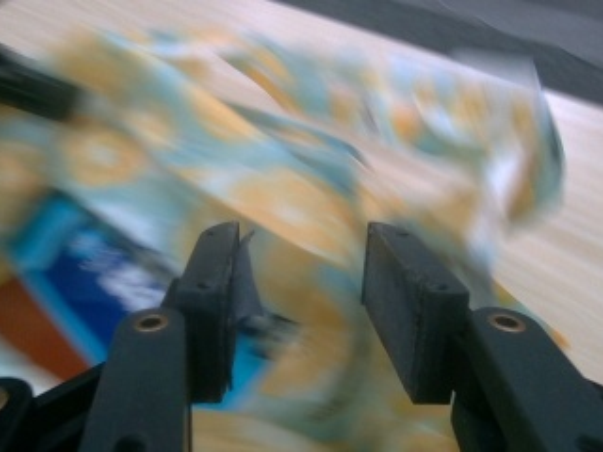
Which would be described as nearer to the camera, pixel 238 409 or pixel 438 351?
pixel 438 351

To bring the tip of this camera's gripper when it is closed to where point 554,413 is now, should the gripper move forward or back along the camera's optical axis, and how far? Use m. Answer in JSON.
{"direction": "back", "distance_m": 0.062}

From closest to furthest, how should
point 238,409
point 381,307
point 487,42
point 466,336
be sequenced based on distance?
point 466,336
point 381,307
point 238,409
point 487,42

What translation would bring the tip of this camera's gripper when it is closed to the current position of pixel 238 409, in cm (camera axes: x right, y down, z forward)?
(-2.7, 7.5, 6.7)

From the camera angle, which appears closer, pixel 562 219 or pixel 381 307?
pixel 381 307

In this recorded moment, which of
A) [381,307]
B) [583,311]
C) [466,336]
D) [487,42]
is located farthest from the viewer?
[487,42]

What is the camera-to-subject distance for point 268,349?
0.188 meters

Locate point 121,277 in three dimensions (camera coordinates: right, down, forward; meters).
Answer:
(-0.098, 0.028, 0.215)

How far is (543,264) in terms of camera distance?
0.851ft

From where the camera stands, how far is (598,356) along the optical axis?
0.754ft

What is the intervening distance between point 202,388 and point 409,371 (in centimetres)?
3.7

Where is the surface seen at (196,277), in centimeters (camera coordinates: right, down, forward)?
(-1.9, 1.0, 7.5)

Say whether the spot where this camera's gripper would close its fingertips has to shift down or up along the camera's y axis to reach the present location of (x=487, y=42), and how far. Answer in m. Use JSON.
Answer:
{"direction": "up", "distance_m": 0.618}

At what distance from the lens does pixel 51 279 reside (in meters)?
0.219

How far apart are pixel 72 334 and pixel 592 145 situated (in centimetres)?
35.9

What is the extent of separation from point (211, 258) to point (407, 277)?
39 mm

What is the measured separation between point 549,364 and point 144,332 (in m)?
0.059

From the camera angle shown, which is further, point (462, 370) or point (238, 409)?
point (238, 409)

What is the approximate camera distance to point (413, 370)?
0.245 ft

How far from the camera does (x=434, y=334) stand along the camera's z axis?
7.2 centimetres

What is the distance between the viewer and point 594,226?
0.272m

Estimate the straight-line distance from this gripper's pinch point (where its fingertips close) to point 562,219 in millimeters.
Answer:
234

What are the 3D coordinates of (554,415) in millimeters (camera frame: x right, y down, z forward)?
(29, 22, 50)

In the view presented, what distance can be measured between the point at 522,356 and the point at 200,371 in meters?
0.051

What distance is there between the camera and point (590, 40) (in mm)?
1389

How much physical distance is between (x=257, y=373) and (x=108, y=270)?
0.335ft

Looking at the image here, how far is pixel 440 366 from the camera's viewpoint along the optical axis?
74 mm
